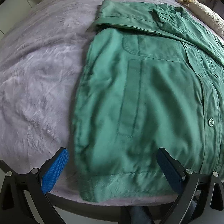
Can you tell me whether the grey blanket located at (25, 89) or the green shirt located at (154, 106) is closer to the camera?
the green shirt
Could you estimate how far point (186, 146) is from the camera?
about 11.7 centimetres
How far does point (141, 62) lie from the point of view of this shot?
about 16.6 centimetres
Which is the closer of the two, point (59, 114) or point (161, 177)?
point (161, 177)
As seen in the photo, which lies farther from the camera: point (172, 114) or point (78, 76)?
point (78, 76)
Give the depth of point (193, 59) relative to the camera.
about 16.4 centimetres
